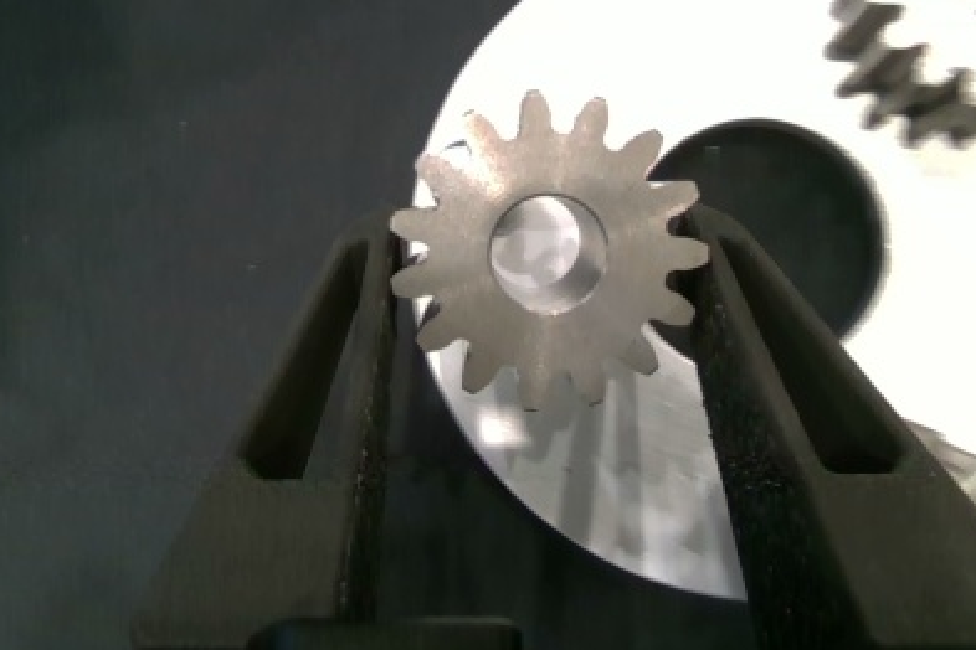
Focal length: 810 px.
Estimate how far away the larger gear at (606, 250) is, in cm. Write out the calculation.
Actual size ≈ 3.6 cm
Opposite edges: (428, 250), (706, 250)
Size in pixels = 706 - 428 = 278 px
Distance from the camera = focal length * actual size / size in pixels = 810 * 3.6 / 278 = 10.5 cm
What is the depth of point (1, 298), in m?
0.200
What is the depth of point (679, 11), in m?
0.161
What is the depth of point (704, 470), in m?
0.156
